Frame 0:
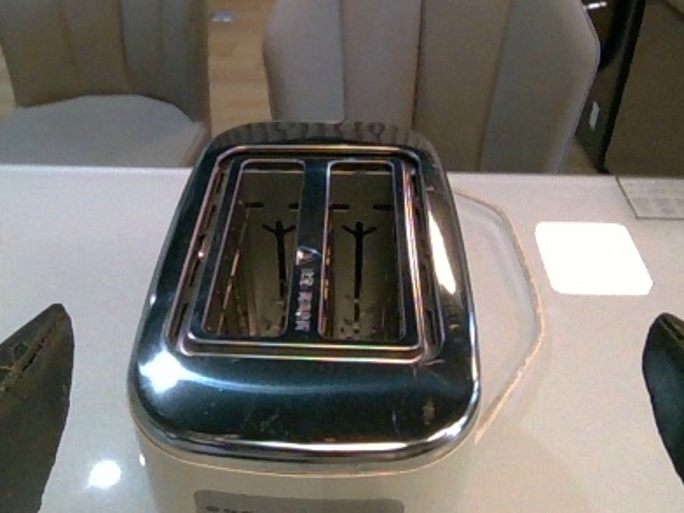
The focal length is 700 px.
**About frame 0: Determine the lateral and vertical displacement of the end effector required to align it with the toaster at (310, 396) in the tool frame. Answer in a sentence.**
Depth aside, aligning with the toaster at (310, 396) needs a move of 0.5 cm left and 14.8 cm down.

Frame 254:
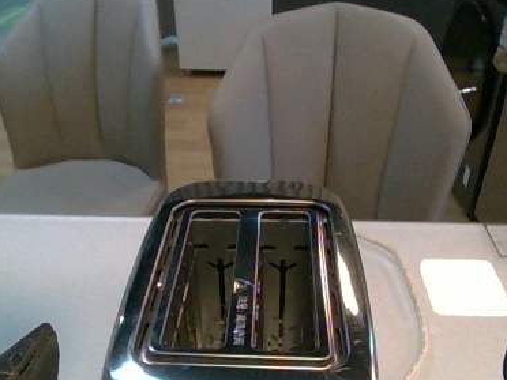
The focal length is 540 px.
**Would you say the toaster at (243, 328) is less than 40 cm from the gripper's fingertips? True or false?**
true

